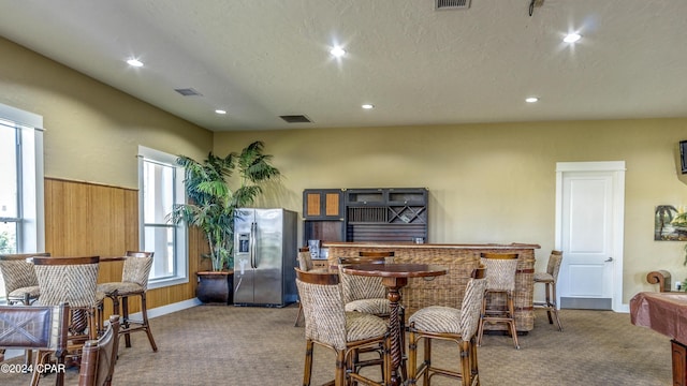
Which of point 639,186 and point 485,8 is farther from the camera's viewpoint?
point 639,186

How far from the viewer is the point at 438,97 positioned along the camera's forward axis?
5.52 m

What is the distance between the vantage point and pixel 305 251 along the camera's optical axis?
209 inches

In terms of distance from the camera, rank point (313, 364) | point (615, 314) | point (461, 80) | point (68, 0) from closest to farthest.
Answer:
point (68, 0)
point (313, 364)
point (461, 80)
point (615, 314)

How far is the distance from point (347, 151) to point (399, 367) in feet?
16.2

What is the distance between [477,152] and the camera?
7078 millimetres

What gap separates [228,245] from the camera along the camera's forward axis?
712cm

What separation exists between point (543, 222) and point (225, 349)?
533cm

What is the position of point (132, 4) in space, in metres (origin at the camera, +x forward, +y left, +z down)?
(3.19, 1.63, -1.46)

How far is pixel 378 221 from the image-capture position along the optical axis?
698cm

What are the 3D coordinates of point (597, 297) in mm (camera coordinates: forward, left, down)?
(6652, -4104, 1692)

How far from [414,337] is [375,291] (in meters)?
0.95

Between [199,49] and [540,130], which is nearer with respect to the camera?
[199,49]

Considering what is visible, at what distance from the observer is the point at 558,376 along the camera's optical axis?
11.9 ft

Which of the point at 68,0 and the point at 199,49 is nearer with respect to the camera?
the point at 68,0

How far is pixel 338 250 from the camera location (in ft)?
17.0

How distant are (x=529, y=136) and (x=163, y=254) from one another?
20.5 ft

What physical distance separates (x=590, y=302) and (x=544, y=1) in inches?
214

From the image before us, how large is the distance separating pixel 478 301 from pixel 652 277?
5.25m

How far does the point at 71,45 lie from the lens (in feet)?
13.1

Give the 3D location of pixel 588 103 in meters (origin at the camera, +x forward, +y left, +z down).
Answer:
(5.73, -3.42, -1.25)

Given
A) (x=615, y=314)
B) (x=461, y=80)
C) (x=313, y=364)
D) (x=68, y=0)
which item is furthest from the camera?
(x=615, y=314)

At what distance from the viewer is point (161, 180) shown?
6.42 m
